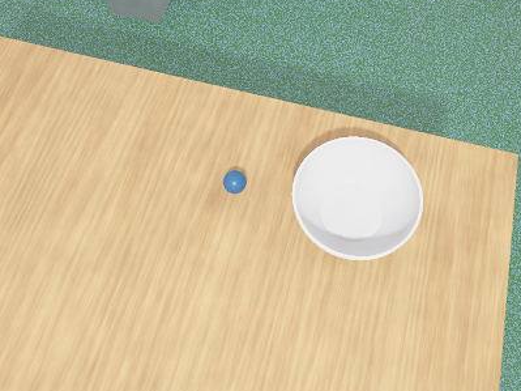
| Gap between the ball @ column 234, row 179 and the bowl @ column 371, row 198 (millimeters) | 88 |
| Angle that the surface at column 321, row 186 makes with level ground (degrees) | 47 |
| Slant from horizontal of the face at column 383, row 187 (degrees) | 48 |
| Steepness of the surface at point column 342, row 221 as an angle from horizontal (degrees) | 0 |
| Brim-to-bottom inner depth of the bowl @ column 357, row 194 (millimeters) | 75 |
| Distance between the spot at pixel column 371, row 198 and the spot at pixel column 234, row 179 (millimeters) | 221 |
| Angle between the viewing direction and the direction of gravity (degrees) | 21 |
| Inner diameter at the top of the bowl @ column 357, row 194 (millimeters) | 183 |
